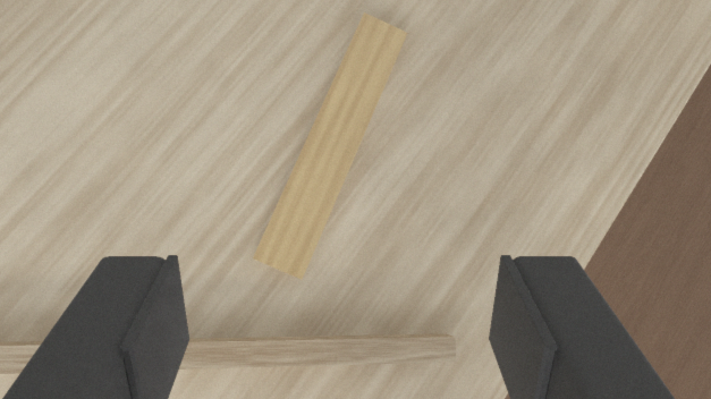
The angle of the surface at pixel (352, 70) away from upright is 90°.
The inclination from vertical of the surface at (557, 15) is 90°.
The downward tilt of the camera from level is 78°.
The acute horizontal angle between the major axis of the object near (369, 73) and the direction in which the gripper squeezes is 67°.
